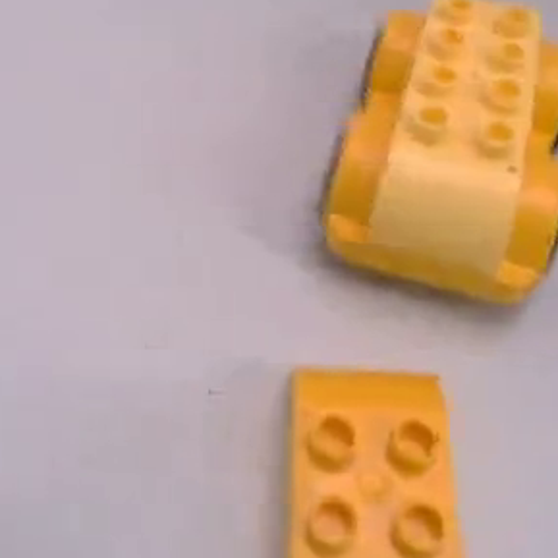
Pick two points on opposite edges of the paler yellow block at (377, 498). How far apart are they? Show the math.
Actual span ≈ 3.1 cm
Opposite edges: (290, 498), (454, 498)
Span in the image = 454 − 290 = 164 px
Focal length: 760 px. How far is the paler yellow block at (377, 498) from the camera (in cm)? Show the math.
Depth = focal length × actual span ÷ span in the image = 760 × 3.1 ÷ 164 = 14.4 cm
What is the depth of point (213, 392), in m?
0.177
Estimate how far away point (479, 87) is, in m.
0.195
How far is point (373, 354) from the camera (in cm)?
18.6
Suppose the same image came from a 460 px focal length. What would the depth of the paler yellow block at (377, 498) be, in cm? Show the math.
Depth = focal length × actual span ÷ span in the image = 460 × 3.1 ÷ 164 = 8.7 cm
